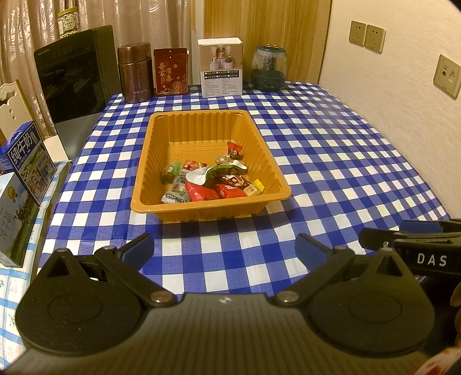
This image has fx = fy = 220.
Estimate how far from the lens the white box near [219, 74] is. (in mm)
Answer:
Close to 609 mm.
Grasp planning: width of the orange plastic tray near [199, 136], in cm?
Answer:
About 21.3 cm, judging by the image.
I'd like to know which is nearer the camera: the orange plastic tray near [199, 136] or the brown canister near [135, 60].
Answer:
It's the orange plastic tray.
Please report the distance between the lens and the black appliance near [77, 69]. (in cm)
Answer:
Close to 62.5 cm.
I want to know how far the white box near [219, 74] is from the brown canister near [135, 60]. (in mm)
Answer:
About 271 mm.
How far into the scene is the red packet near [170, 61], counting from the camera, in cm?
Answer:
It's roughly 57.7 cm from the lens.
